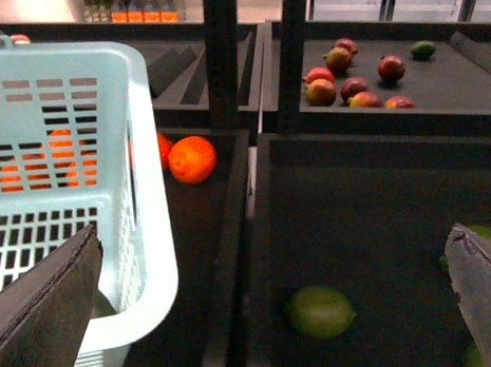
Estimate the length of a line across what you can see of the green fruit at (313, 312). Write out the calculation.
True size ≈ 8.6 cm
Edges: (287, 312), (355, 312)
Size in pixels = 355 - 287 = 68 px
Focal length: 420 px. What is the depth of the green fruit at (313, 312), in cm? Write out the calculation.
Distance = focal length * true size / size in pixels = 420 * 8.6 / 68 = 53.1 cm
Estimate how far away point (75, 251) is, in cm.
8.6
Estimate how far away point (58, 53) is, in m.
0.38
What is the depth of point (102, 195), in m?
0.50
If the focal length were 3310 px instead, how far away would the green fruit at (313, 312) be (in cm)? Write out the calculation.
Distance = focal length * true size / size in pixels = 3310 * 8.6 / 68 = 418.6 cm
